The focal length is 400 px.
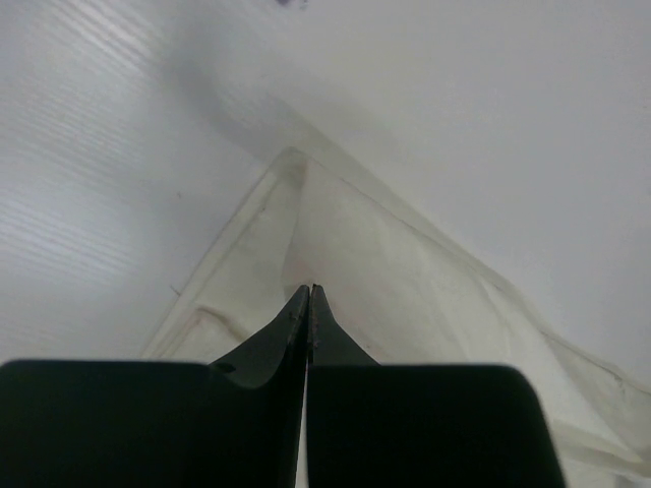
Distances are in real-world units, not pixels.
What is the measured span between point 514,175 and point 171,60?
22.3cm

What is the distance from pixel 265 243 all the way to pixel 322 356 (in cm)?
15.8

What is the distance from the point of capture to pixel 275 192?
226 mm

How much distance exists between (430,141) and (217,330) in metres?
0.175

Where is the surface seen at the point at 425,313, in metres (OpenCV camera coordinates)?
(0.074, 0.049, 0.295)

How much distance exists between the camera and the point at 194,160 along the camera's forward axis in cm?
20.7

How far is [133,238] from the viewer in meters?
0.212

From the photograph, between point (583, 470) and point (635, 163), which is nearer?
point (635, 163)

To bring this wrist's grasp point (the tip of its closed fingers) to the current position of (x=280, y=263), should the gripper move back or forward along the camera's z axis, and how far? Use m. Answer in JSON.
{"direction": "forward", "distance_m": 0.094}

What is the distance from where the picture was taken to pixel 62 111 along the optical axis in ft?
0.594

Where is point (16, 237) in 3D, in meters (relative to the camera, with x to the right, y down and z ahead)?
(-0.152, -0.005, 0.194)

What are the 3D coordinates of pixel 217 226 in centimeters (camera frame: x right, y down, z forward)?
(-6.0, -1.2, 22.3)

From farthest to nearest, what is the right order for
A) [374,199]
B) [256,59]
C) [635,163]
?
[635,163], [374,199], [256,59]

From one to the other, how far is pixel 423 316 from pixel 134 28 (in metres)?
0.247

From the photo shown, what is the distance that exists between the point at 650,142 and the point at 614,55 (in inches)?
3.30

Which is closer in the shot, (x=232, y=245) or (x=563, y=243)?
(x=232, y=245)

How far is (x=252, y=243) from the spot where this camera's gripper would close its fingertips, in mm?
93

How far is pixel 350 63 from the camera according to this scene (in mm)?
212

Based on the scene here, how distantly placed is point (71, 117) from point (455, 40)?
204 millimetres

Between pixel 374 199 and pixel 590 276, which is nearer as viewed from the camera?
pixel 374 199

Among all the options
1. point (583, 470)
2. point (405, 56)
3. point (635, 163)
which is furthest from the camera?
point (583, 470)

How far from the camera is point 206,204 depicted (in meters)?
0.217

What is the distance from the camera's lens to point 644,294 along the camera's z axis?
37.4 cm

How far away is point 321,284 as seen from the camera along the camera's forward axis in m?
0.256

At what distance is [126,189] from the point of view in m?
0.202

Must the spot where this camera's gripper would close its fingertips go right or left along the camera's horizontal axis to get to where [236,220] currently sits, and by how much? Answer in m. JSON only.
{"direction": "left", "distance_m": 0.044}

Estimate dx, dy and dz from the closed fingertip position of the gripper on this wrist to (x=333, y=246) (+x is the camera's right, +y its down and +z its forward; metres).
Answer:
(0.011, -0.017, 0.100)
